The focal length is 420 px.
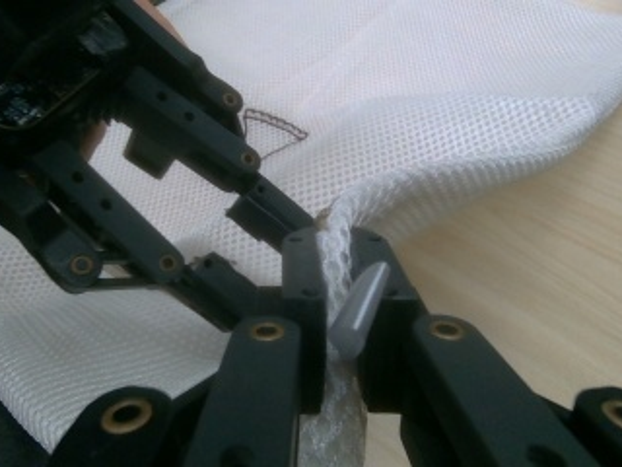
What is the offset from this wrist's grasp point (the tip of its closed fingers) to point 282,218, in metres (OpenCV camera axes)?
(-0.014, -0.012, 0.044)

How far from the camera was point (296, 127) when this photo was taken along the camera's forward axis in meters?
0.291

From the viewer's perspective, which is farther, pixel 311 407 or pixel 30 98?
pixel 30 98

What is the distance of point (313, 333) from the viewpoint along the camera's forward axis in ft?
0.247

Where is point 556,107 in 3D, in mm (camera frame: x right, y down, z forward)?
(136, -70, 240)

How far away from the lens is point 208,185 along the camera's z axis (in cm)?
27.0

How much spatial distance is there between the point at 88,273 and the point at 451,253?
191mm

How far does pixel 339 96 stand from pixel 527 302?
18.6cm

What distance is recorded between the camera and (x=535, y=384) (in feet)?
0.684

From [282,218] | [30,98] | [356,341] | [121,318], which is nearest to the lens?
[356,341]

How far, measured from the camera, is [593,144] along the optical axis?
0.950 ft

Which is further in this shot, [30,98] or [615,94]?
[615,94]

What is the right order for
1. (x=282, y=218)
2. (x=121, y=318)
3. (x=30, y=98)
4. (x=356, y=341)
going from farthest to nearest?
(x=121, y=318)
(x=282, y=218)
(x=30, y=98)
(x=356, y=341)

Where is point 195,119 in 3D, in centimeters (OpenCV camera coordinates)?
(-4.0, -3.9, 14.3)

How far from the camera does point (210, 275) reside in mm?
140

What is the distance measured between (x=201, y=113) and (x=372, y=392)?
10.9 cm

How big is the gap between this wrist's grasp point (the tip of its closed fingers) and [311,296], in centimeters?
3.6

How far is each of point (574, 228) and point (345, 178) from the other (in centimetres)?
14.1

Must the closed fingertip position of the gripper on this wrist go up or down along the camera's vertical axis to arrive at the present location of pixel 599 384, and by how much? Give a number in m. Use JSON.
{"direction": "down", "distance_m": 0.066}

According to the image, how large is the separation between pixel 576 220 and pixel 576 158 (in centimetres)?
5.2

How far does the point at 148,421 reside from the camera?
5.3cm

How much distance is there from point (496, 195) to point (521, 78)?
0.113 m

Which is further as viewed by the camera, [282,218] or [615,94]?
[615,94]

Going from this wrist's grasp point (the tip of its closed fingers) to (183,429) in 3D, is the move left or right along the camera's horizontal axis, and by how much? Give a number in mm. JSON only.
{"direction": "left", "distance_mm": 21}

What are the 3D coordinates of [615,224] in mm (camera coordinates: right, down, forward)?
(178, -5, 255)

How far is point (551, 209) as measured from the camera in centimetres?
26.2

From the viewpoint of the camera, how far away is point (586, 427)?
0.179 feet
